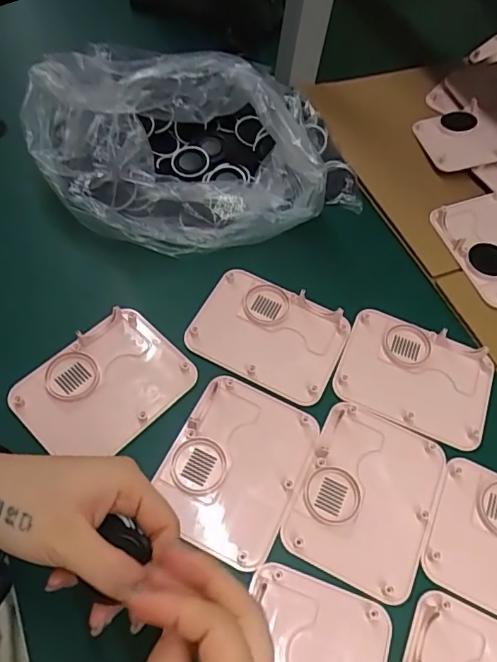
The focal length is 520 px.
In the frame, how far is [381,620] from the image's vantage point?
345 millimetres

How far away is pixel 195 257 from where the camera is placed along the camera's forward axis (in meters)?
0.49

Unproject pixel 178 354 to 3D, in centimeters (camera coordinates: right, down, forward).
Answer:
(-5.9, 2.0, 43.6)

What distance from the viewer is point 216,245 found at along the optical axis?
0.48 meters

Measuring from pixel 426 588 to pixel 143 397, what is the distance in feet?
0.82

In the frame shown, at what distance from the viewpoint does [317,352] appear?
17.74 inches

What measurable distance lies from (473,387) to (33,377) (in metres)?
0.36

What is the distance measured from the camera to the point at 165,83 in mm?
501

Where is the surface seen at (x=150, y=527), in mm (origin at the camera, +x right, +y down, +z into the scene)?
(-53, 107, 283)

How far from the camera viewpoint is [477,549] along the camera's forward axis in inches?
14.88

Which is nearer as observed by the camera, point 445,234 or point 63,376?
point 63,376

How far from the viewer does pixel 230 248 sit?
48.7 cm

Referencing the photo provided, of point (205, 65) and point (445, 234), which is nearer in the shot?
point (205, 65)

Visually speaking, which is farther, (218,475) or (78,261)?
(78,261)

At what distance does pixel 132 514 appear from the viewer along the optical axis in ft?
0.93

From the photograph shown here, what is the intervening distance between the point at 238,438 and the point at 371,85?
0.48m

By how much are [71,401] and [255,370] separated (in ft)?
0.49

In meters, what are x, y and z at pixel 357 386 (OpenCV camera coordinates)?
(0.091, 0.046, 0.433)

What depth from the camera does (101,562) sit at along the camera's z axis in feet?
0.85

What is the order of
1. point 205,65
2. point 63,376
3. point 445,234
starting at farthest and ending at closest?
1. point 445,234
2. point 205,65
3. point 63,376

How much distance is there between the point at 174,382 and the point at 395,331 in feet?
0.67

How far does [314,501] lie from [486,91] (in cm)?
55.8

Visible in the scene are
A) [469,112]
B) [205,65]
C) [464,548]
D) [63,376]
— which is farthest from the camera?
[469,112]
